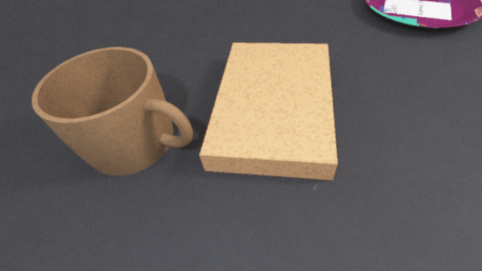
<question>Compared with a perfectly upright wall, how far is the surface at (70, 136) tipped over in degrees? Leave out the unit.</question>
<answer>1</answer>
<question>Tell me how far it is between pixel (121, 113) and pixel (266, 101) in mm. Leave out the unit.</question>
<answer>124</answer>
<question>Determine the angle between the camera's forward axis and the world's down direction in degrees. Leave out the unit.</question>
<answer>40</answer>
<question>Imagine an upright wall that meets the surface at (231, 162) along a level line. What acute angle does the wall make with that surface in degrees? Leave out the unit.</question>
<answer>0</answer>
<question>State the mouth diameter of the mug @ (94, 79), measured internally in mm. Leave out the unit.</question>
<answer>82</answer>
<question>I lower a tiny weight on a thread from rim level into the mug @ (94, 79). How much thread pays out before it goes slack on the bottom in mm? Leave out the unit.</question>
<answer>71</answer>
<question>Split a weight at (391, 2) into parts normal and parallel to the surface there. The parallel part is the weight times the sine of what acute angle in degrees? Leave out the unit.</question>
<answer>0</answer>
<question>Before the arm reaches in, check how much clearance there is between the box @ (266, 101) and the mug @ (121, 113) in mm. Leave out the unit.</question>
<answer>10</answer>
